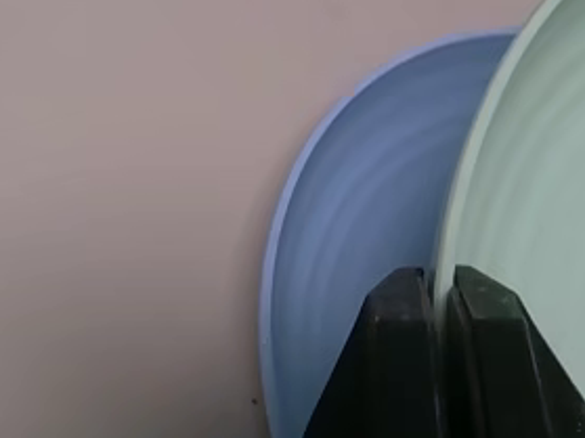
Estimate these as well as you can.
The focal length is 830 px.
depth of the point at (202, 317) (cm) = 20.1
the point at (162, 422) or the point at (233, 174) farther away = point at (233, 174)
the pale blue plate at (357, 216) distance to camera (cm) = 21.9
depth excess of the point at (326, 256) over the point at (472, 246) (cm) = 7.4
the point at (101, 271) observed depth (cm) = 20.0
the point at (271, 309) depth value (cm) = 19.2
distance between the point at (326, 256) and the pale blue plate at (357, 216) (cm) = 1.6
